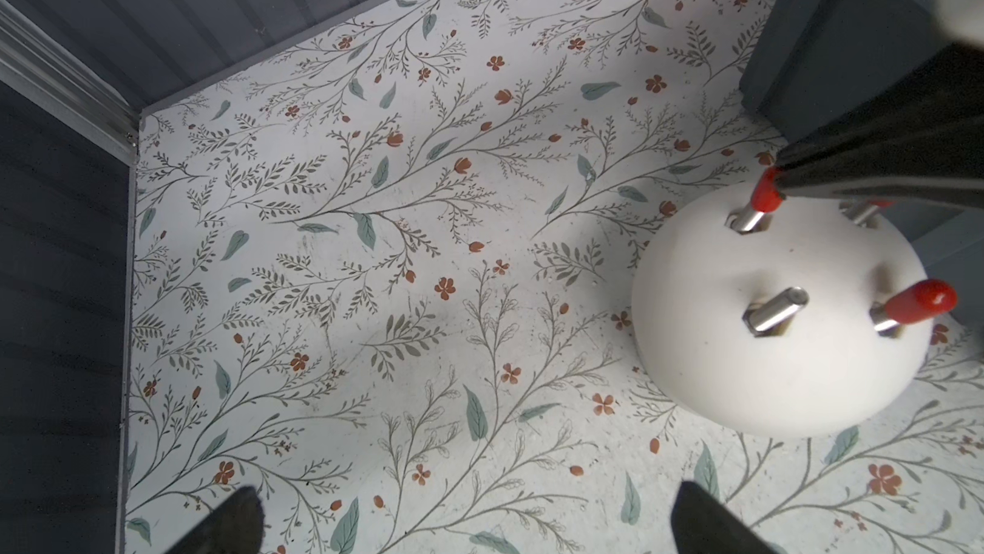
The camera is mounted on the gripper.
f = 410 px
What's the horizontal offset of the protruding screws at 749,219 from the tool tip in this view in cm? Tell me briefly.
Roughly 12.1 centimetres right for the protruding screws at 749,219.
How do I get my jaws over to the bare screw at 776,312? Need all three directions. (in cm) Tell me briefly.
Move 12.0 centimetres right, 0.6 centimetres up and 7.0 centimetres forward.
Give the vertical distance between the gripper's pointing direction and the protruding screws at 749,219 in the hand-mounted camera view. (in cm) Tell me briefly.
About 3.0 centimetres up.
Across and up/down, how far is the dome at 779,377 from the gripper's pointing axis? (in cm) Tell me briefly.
Move 13.0 centimetres right and 2.2 centimetres down.
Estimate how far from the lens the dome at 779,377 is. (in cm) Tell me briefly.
It's roughly 16.6 centimetres from the lens.
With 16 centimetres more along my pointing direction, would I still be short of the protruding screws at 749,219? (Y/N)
N
